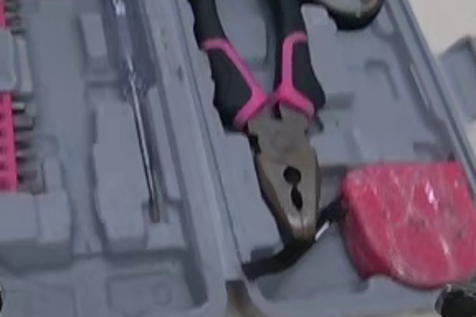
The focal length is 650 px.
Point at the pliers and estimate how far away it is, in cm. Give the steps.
Position in the image: (276, 121)
Opposite edges: (214, 106), (316, 78)
Span in the image = √((316 − 214)² + (106 − 78)²) = 106 px
Physical span ≈ 4.8 cm
Depth = focal length × physical span / span in the image = 650 × 4.8 / 106 = 29.4 cm
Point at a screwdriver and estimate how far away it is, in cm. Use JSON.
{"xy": [126, 42], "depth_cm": 28.3}
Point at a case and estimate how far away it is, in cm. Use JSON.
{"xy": [96, 278], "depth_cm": 24.2}
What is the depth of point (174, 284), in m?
0.244
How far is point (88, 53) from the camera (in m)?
0.279
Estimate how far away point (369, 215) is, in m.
0.261
